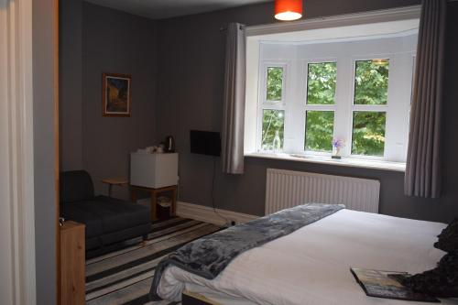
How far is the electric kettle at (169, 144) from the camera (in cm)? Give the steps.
Endpoints: (169, 135), (169, 152)
Physical size ≈ 22.3 cm
Size in the image = 152 − 135 = 17 px
Focal length ≈ 420 px
Distance from the camera = focal length × physical size / size in the image = 420 × 22.3 / 17 = 550.9 cm
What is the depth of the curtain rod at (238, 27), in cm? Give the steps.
Endpoints: (219, 27), (245, 26)
Physical size ≈ 31.2 cm
Size in the image = √((245 − 219)² + (27 − 26)²) = 26 px
Distance from the camera = focal length × physical size / size in the image = 420 × 31.2 / 26 = 504.0 cm
